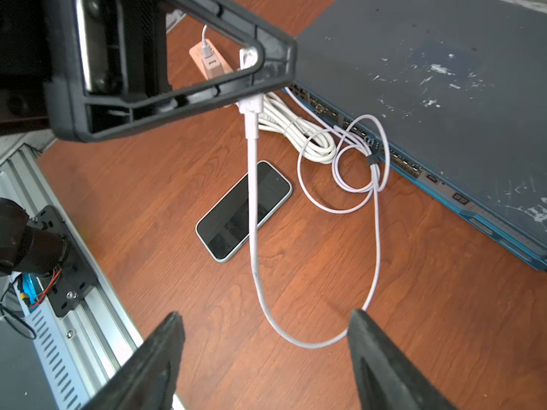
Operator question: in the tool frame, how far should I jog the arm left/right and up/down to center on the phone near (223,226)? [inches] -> left: 2.7 in; down: 5.1 in
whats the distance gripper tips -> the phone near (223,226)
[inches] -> approx 11.1 in
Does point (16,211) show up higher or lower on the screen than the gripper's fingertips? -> higher
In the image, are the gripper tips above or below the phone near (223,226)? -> below
